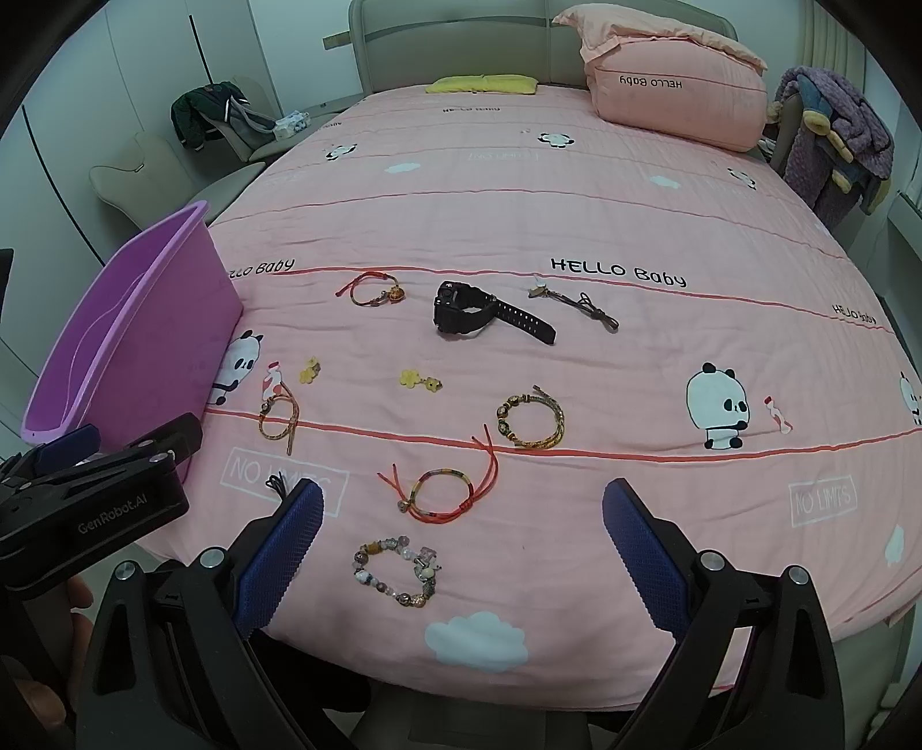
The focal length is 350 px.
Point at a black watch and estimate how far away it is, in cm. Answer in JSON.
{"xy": [456, 297], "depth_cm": 37.1}
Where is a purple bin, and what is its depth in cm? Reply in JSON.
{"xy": [177, 332], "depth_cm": 30.7}
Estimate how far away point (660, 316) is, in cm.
38.2
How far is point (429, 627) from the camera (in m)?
0.236
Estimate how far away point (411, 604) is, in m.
0.247
